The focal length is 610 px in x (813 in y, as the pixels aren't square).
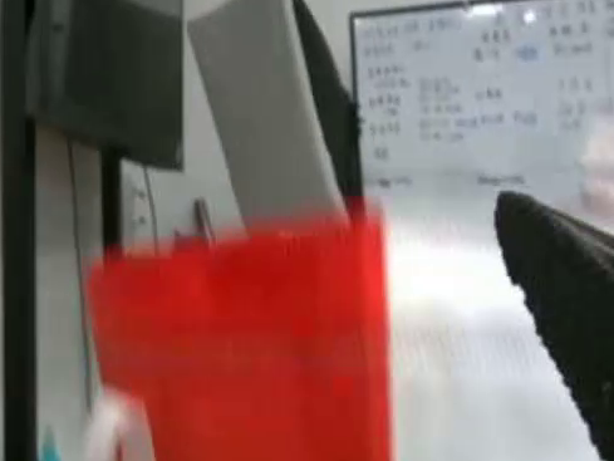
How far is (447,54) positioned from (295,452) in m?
2.695

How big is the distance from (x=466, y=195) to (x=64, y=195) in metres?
1.994

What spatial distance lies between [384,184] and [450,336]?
2.610 meters

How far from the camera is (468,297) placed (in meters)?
0.158

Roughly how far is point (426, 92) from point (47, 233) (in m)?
1.991

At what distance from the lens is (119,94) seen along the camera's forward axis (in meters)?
1.014

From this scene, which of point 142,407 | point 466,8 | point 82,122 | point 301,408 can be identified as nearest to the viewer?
point 301,408

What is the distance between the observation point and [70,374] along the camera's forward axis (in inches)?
46.26

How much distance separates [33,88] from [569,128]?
2.477m

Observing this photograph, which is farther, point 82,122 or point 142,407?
point 82,122

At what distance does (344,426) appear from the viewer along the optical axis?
0.154m

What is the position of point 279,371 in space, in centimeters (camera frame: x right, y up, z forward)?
(-0.8, -2.8, 16.4)

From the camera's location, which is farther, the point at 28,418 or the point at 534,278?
the point at 28,418

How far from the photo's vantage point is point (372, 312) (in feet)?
0.506

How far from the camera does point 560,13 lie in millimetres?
2728

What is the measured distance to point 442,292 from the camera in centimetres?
15.8

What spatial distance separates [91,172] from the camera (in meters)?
1.292

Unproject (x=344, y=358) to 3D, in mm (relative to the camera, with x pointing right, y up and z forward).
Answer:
(8, -23, 155)

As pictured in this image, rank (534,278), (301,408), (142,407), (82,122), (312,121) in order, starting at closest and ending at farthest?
(534,278) → (301,408) → (142,407) → (82,122) → (312,121)

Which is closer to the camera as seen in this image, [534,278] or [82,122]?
[534,278]

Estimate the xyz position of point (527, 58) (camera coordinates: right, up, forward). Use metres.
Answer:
(0.900, 0.542, 2.729)

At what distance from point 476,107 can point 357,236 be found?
269.5 centimetres

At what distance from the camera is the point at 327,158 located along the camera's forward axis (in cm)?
166.6
